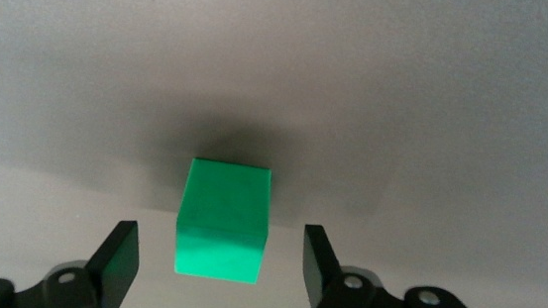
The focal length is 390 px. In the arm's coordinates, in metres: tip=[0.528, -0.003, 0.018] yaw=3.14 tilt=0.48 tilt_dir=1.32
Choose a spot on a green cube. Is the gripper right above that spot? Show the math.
Green cube: at (223, 217)
Going straight down, the gripper lands at: (219, 255)
Gap right in the picture ≈ 0.003 m
Gap up in the picture ≈ 0.027 m
Picture right, in the arm's axes = (cos(yaw), sin(yaw)) = (cos(3.14), sin(3.14)) = (-1.000, 0.002)
Picture up, in the arm's axes = (-sin(yaw), cos(yaw)) = (-0.002, -1.000)
Move = gap right × picture right + gap up × picture up = 0.003 × (-1.000, 0.002) + 0.027 × (-0.002, -1.000) = (-0.003, -0.027) m
Goal = tip + move = (0.528, -0.003) + (-0.003, -0.027) = (0.525, -0.030) m
Length of the move = √((-0.003)² + (-0.027)²) = 0.027 m
Lined up (within 0.02 m)? 0.027 ≥ 0.02, so no
